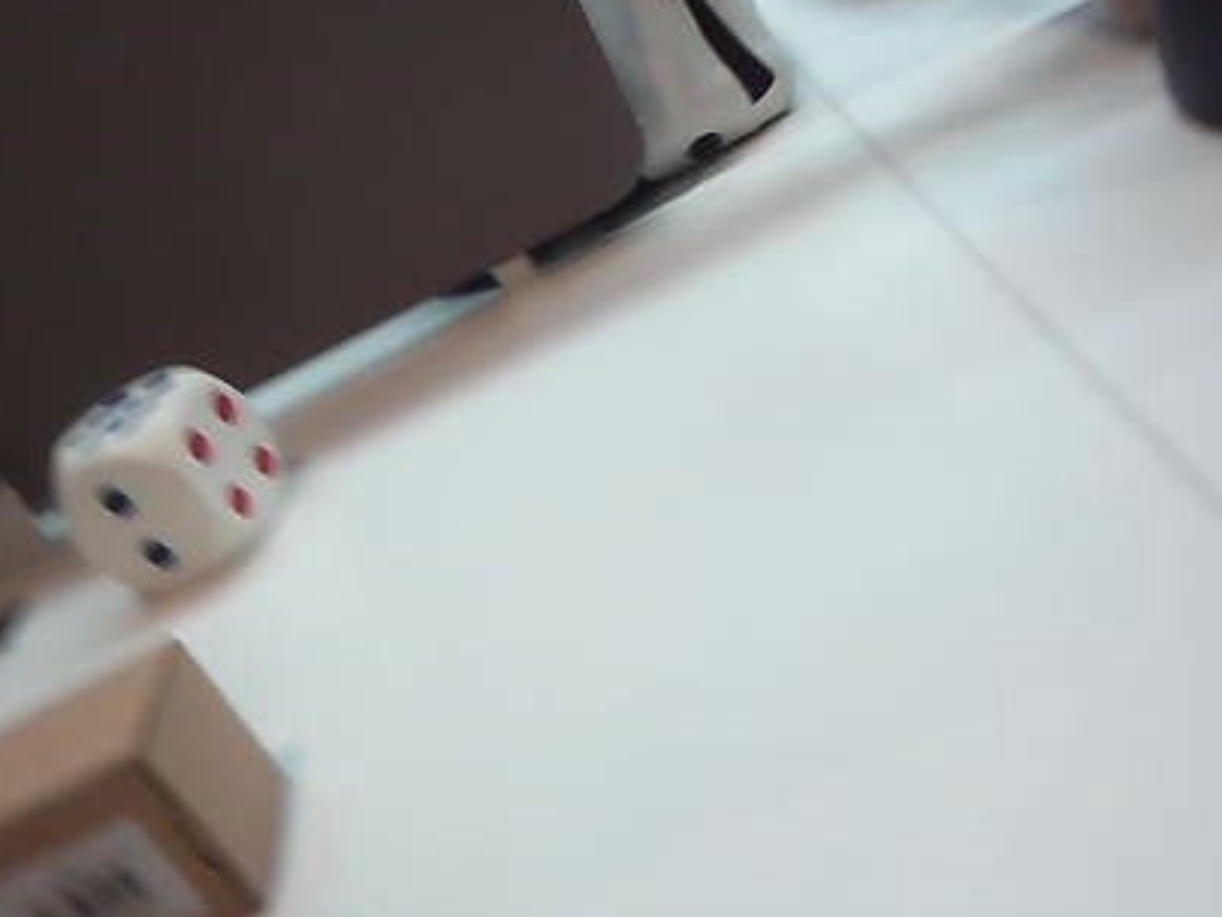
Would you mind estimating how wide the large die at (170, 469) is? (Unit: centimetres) 11.0cm or so.
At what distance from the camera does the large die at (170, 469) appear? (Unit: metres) 0.636m from the camera.
